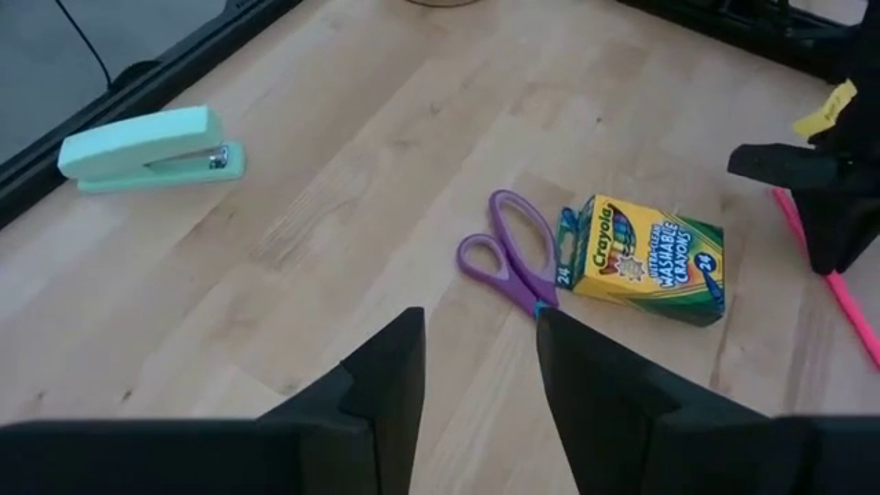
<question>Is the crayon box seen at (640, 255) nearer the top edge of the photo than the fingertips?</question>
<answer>yes</answer>
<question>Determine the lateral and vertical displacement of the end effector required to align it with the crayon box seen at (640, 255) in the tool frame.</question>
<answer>right: 128 millimeters, down: 54 millimeters</answer>
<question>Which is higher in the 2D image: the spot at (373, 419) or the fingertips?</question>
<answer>the fingertips</answer>
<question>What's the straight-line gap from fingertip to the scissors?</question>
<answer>roughly 217 millimeters</answer>
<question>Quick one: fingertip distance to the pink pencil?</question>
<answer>roughly 374 millimeters</answer>
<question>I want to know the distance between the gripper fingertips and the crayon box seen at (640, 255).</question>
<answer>roughly 243 millimeters</answer>
